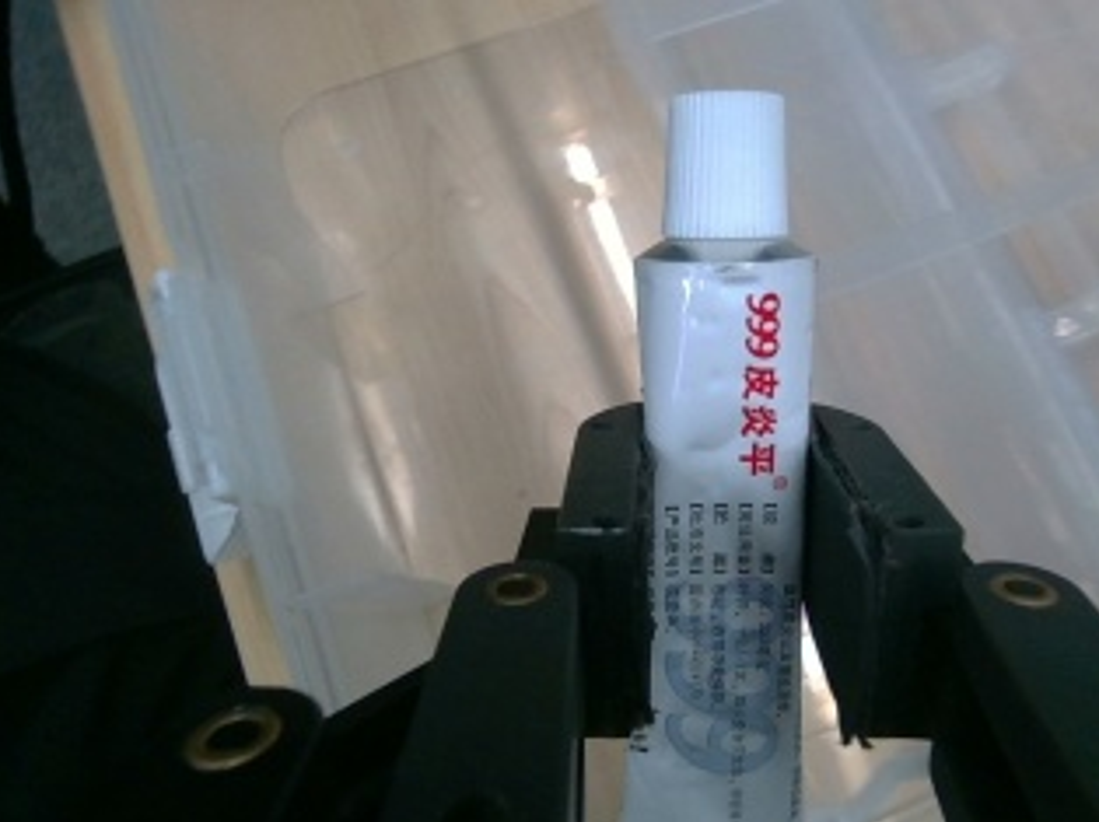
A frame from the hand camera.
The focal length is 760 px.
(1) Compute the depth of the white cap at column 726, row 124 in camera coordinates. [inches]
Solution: Approximately 3.5 inches.
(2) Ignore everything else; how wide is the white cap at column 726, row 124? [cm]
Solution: Approximately 1.4 centimetres.
